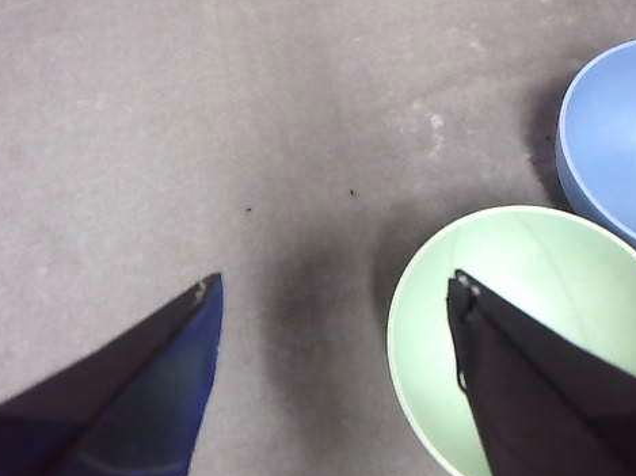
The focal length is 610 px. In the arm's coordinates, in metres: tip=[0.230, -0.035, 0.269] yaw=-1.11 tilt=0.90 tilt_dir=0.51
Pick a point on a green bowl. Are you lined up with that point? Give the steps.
Green bowl: at (548, 261)
Where the gripper would land if lowered straight down: (367, 449)
Gap right in the picture ~ 0.110 m
Gap up in the picture ~ 0.093 m
Picture right, in the arm's axes = (cos(yaw), sin(yaw)) = (cos(-1.11), sin(-1.11)) = (0.445, -0.896)
Picture up, in the arm's axes = (-sin(yaw), cos(yaw)) = (0.896, 0.445)
Move = gap right * picture right + gap up * picture up = 0.110 * (0.445, -0.896) + 0.093 * (0.896, 0.445) = (0.132, -0.057) m
New position = tip + move = (0.230, -0.035) + (0.132, -0.057) = (0.362, -0.092) m
Distance to move = sqrt(0.132**2 + (-0.057)**2) = 0.144 m
Lined up (within 0.02 m)? 0.144 >= 0.02, so no
